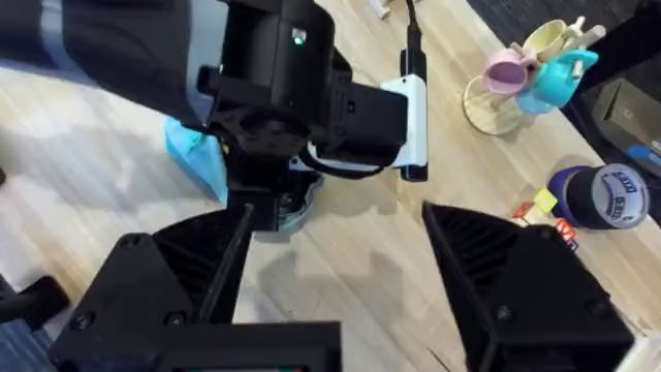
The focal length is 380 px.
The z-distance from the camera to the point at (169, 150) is 50.5 cm.
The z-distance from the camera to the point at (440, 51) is 60.9 cm.
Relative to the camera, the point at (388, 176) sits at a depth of 55.9 cm.
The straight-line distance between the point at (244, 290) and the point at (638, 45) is 156.0 cm.
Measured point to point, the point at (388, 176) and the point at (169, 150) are 30.7 cm apart.
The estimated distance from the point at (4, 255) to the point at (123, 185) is 15.7 cm.
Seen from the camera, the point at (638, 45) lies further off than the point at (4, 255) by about 85.0 cm.
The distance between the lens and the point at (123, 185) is 50.0 cm.
